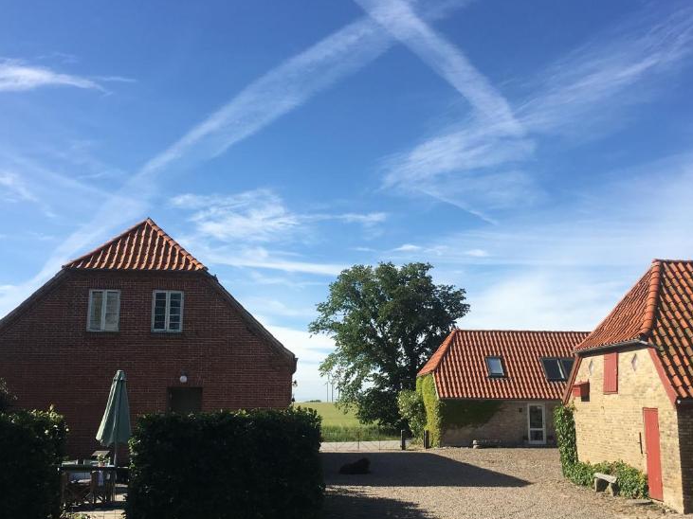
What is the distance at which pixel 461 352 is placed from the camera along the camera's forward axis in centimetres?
3670

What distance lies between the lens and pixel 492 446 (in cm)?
3275

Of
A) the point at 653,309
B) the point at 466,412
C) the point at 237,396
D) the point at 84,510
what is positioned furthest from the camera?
the point at 466,412

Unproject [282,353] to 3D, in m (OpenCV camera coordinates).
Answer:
(-2.15, 3.20, 21.14)

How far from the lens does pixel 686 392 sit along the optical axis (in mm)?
14754

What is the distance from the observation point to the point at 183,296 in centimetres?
2127

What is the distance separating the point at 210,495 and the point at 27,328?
1311cm

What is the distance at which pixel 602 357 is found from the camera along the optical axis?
64.2 ft

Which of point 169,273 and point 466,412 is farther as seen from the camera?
point 466,412

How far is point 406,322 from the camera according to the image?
49.8 m

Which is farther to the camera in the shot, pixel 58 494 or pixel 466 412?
pixel 466 412

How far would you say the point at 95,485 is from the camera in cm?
1407

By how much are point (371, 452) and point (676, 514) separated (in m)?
21.0

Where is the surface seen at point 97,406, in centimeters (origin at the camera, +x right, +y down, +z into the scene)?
(-794, 474, 2048)

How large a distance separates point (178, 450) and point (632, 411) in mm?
12791

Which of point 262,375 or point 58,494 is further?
point 262,375

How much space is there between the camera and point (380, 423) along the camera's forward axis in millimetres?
50464

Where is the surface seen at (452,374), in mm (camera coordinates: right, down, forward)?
(6026, 6549, 34741)

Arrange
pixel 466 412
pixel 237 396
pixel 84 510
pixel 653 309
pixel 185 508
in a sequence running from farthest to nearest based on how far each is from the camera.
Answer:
pixel 466 412 > pixel 237 396 > pixel 653 309 > pixel 84 510 > pixel 185 508

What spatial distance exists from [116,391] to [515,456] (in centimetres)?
1958

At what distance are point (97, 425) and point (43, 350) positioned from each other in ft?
9.89

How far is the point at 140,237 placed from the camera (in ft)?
75.5

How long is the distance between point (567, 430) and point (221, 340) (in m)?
12.4
